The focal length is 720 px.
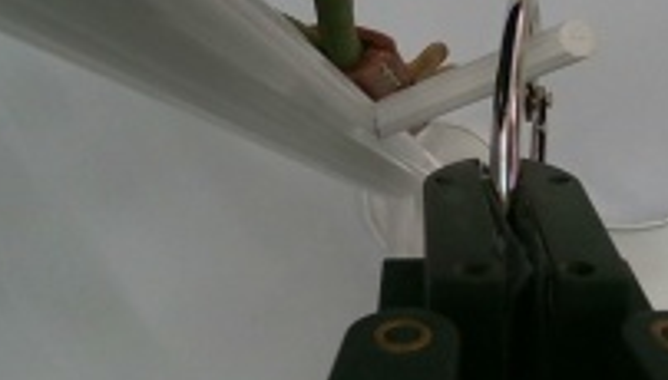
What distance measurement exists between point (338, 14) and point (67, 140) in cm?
24.6

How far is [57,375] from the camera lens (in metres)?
0.334

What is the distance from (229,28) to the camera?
9.9 centimetres

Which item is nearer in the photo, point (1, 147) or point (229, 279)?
point (229, 279)

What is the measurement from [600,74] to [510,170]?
0.575 feet

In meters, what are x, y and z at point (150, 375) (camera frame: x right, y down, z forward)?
(-0.076, 0.078, 0.319)

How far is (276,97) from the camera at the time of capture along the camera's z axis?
122 mm

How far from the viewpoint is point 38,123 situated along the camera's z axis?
1.152 ft

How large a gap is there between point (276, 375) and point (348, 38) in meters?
0.194

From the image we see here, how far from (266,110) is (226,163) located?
19.5 centimetres

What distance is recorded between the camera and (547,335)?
78 millimetres

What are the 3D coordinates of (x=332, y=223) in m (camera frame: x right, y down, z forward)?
(0.001, 0.013, 0.299)

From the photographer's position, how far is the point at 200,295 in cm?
31.5

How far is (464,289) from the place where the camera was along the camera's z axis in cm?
7.9

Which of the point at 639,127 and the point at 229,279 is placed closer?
the point at 639,127

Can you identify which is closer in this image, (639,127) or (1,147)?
(639,127)

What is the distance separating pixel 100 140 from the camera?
0.339 metres

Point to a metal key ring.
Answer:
(507, 64)

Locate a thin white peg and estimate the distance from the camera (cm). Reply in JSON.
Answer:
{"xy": [448, 94], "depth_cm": 12.2}
